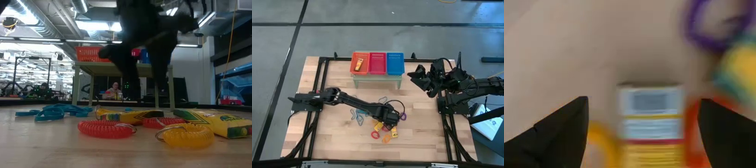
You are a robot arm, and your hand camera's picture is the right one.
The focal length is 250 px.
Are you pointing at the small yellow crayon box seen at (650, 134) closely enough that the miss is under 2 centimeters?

no

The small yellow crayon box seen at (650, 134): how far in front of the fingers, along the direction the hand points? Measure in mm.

27

